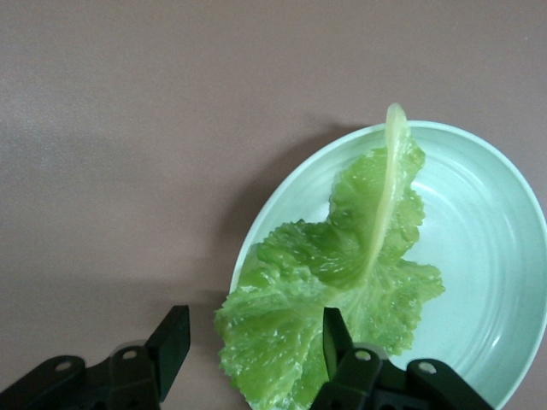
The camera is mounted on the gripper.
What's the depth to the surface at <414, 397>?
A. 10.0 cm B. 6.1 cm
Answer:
A.
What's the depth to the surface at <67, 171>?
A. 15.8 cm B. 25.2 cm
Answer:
A.
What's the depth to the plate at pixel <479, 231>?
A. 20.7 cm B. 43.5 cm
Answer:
A.
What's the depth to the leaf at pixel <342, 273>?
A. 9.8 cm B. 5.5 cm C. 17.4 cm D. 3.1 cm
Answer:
C.
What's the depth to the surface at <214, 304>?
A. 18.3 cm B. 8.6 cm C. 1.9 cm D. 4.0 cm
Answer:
A.
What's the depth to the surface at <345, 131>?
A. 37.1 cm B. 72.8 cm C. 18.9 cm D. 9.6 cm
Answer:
C.
